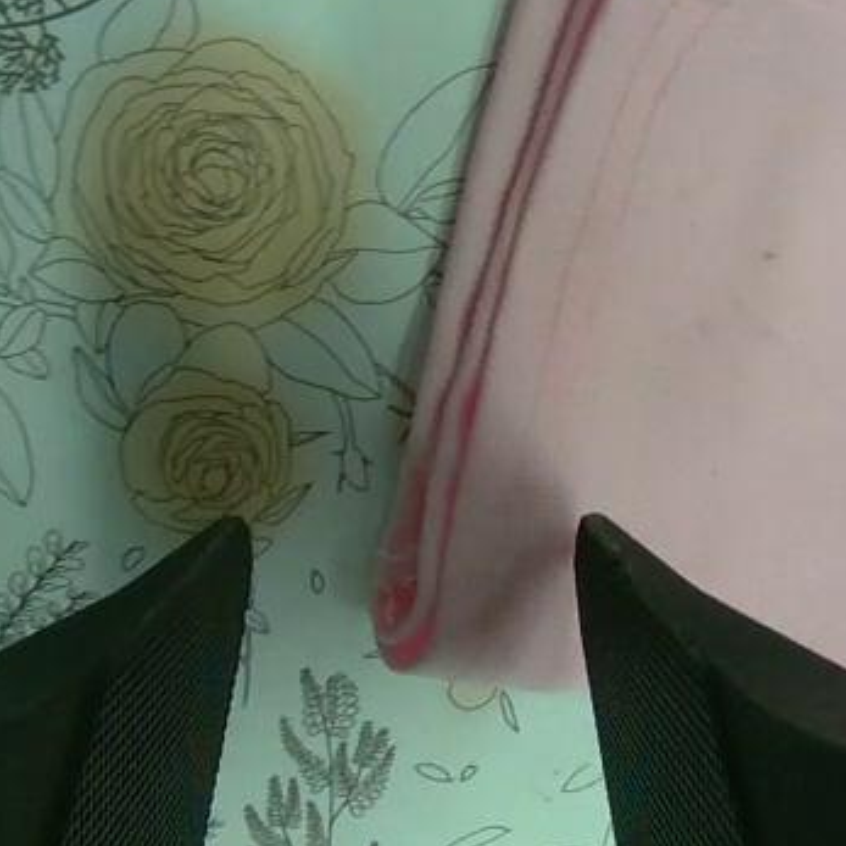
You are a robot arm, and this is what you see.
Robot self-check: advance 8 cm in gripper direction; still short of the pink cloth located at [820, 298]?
No.
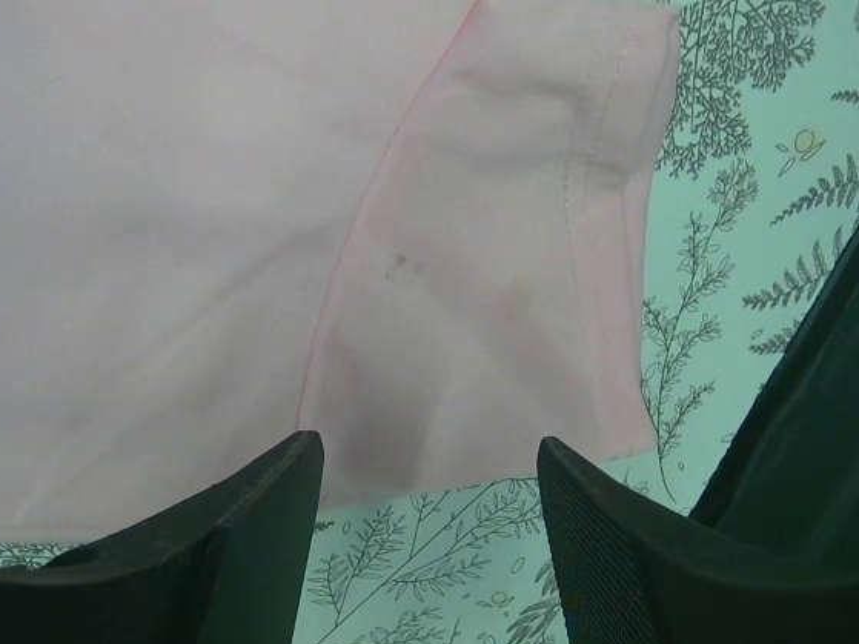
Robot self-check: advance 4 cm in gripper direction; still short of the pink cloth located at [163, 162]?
Yes.
